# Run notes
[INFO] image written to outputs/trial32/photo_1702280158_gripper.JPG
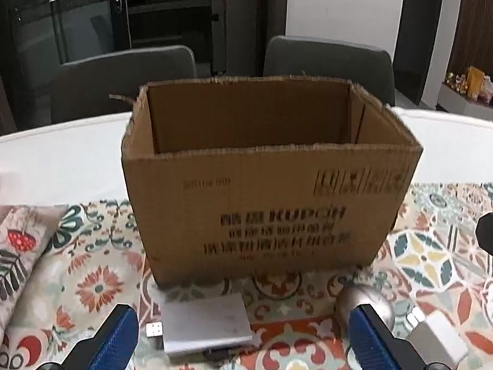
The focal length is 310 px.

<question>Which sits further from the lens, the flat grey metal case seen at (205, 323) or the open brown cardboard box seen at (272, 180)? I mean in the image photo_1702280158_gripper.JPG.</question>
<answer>The flat grey metal case.</answer>
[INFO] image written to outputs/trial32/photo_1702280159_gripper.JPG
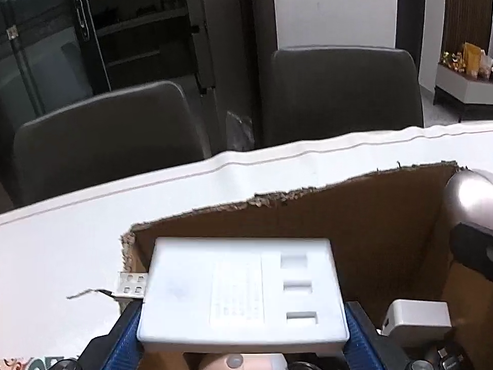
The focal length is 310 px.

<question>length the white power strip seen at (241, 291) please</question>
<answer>71mm.</answer>
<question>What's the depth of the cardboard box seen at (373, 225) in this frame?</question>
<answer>205mm.</answer>
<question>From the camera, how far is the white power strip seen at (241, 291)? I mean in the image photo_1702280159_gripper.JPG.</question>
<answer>107mm.</answer>
